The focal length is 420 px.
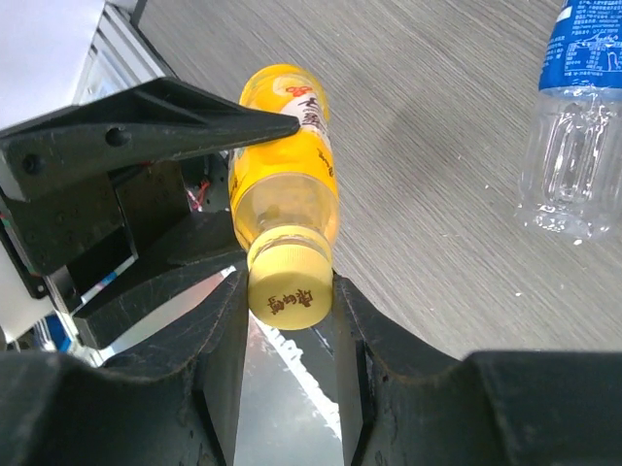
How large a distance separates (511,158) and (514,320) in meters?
0.138

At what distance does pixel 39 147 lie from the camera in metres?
0.149

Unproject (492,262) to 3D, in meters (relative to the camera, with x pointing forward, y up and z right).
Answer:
(0.368, -0.026, 0.157)

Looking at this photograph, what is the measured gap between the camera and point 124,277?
20.6cm

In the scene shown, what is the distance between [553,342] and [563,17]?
244mm

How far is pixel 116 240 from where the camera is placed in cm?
21.3

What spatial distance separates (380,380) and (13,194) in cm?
15.4

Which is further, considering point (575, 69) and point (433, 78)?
point (433, 78)

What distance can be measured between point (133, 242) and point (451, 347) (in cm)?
30.7

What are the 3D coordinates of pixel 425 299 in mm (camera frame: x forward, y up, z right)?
(408, -64, 110)

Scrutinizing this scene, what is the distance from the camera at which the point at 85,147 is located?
0.160 meters

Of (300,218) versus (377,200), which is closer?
(300,218)

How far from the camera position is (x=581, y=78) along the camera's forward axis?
0.267 m

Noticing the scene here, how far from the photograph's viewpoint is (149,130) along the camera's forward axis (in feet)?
0.565

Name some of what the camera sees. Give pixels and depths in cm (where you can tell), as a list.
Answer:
- clear bottle [588, 146]
- yellow cap [290, 287]: 13.6 cm

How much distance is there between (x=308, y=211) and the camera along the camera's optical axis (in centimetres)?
16.9

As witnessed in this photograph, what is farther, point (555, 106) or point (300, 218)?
point (555, 106)

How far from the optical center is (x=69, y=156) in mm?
157
